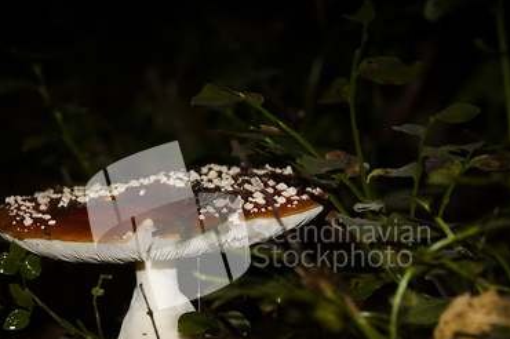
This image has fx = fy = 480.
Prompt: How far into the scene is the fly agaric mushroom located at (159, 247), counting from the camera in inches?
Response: approx. 6.5 inches

